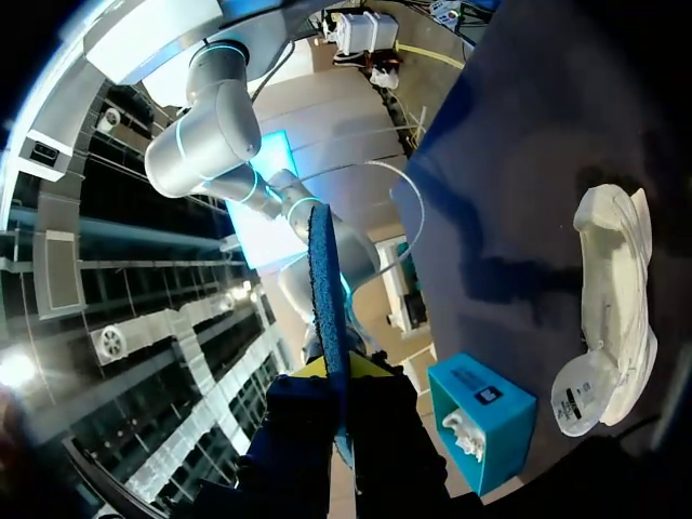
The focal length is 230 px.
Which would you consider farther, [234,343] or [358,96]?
[234,343]

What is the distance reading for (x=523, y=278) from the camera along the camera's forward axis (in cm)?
31.6

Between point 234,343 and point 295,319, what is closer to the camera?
point 295,319

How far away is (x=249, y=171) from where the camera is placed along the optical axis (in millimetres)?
475

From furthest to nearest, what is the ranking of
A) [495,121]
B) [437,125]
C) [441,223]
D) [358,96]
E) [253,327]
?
[253,327] > [358,96] > [441,223] > [437,125] > [495,121]

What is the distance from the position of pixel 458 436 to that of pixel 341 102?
2796 millimetres

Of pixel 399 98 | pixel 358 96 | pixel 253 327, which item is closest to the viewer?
pixel 399 98

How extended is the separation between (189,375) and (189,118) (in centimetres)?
526.5

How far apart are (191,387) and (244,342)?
274.2cm

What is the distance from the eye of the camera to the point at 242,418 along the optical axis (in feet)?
14.869

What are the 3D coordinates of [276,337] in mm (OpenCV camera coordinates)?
(-2345, 2535, 7431)

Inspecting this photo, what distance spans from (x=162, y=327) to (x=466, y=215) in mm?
4964

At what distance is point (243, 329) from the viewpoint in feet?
21.142

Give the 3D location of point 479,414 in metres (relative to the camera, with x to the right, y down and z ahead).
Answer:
(0.277, 0.306, 0.331)

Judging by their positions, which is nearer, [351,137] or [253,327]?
[351,137]

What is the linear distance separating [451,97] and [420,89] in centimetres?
165.9

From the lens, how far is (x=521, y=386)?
335 millimetres

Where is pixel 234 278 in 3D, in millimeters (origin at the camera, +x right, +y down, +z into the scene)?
(-3578, 442, 6862)

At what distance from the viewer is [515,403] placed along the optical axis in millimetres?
302

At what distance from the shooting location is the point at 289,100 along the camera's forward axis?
200.1cm

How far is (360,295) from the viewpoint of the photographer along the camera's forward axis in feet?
7.833

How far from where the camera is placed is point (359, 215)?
215.6cm

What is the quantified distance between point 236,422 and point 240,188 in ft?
19.967
